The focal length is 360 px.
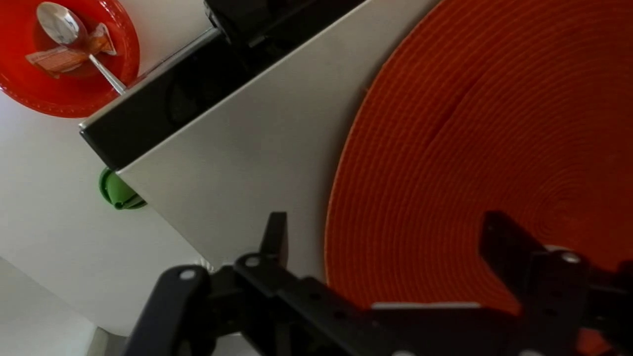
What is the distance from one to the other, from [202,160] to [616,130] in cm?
28.9

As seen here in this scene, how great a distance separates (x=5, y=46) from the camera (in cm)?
36.6

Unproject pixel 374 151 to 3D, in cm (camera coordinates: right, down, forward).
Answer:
(3.4, -1.7, 22.1)

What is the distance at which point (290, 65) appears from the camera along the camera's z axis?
0.199 metres

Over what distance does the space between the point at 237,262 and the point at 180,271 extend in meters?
0.017

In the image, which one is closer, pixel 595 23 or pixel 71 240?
pixel 595 23

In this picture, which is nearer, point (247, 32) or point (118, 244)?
point (247, 32)

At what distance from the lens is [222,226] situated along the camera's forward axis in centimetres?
22.3

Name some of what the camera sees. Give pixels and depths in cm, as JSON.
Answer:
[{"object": "metal spoon", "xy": [60, 23], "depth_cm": 36.6}, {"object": "glossy red bowl", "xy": [126, 55], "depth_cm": 38.4}]

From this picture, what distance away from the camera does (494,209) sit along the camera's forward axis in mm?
262

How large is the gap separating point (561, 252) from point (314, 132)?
0.454 feet

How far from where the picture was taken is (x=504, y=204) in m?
0.264

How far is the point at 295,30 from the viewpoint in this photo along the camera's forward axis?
19.5 centimetres

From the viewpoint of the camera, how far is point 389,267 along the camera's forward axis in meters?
0.258

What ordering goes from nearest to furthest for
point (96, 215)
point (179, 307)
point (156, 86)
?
point (179, 307) < point (156, 86) < point (96, 215)

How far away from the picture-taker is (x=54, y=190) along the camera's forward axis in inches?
18.15

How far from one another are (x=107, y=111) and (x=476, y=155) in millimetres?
219

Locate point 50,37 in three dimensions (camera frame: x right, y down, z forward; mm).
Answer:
(-283, -150, 382)
